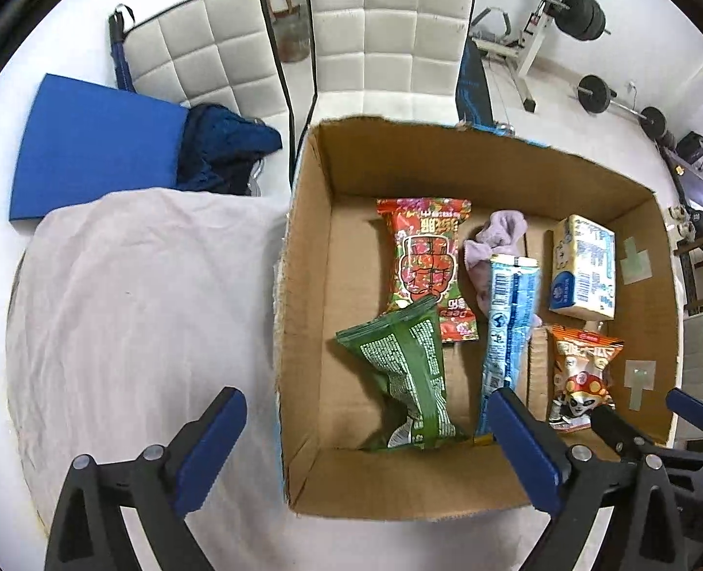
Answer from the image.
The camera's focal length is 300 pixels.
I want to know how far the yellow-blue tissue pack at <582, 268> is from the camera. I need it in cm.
21.5 cm
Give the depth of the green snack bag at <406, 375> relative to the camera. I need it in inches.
7.9 in
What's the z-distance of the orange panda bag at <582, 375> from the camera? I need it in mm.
207 mm
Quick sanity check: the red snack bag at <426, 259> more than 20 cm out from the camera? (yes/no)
yes
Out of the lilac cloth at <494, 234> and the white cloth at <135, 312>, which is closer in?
the lilac cloth
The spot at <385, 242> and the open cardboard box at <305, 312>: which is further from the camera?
the spot at <385, 242>
